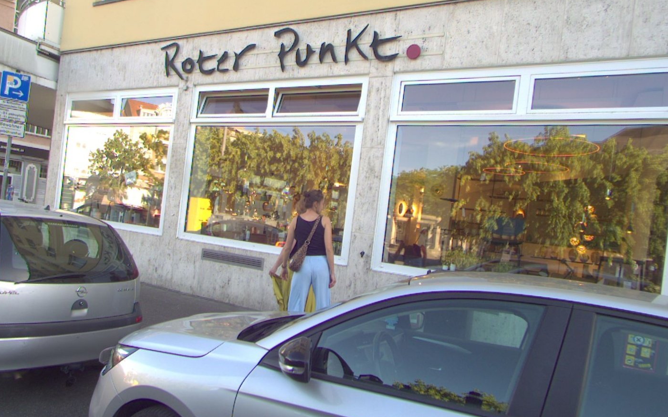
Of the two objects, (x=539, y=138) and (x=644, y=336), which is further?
(x=539, y=138)

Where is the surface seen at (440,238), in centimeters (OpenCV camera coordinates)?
(251, 69, 1154)

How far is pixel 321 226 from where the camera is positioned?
15.6 feet

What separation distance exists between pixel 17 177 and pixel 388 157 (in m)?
24.8

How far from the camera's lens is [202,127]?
8.08 metres

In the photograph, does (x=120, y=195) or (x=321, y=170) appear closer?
(x=120, y=195)

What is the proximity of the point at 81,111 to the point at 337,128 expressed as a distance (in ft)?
20.4

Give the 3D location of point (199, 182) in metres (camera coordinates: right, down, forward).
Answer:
(-2.44, -0.46, 8.37)

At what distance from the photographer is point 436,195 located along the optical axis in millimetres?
11663

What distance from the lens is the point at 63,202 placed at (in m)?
9.63

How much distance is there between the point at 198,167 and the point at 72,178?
3299 mm

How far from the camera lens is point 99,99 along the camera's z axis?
924cm

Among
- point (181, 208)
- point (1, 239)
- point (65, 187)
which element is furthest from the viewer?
point (65, 187)

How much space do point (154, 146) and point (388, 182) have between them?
36.5ft

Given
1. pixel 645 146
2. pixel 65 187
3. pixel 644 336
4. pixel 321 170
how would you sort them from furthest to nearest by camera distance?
pixel 321 170 → pixel 65 187 → pixel 645 146 → pixel 644 336

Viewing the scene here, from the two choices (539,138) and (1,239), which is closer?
(1,239)

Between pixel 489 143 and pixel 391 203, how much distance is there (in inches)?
163

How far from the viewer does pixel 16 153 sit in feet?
77.6

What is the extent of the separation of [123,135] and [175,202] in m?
4.10

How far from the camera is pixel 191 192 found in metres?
8.08

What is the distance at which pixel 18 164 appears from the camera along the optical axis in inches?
950

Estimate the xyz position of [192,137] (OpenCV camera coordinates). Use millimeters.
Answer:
(-2490, -1188, 8108)

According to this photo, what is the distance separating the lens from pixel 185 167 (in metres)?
8.08
